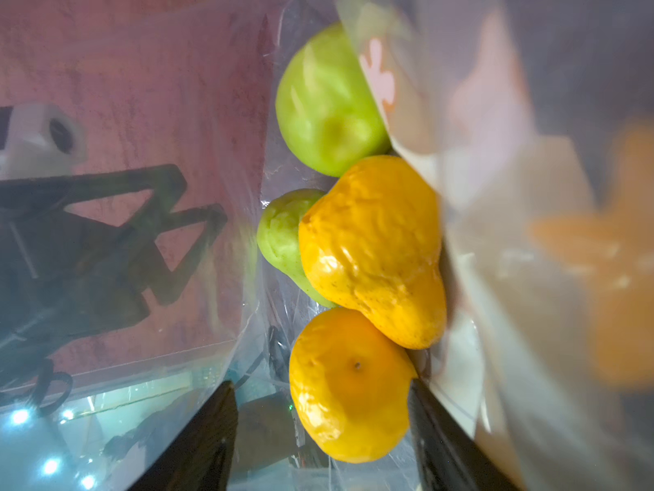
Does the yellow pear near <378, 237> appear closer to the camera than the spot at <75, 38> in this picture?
yes
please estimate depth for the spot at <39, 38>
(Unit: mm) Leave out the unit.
292
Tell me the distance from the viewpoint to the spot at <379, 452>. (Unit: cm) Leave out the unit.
12.0
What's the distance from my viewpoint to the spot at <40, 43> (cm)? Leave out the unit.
29.4
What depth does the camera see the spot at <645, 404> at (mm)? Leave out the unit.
85
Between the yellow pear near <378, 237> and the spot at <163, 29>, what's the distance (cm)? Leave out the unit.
40.4
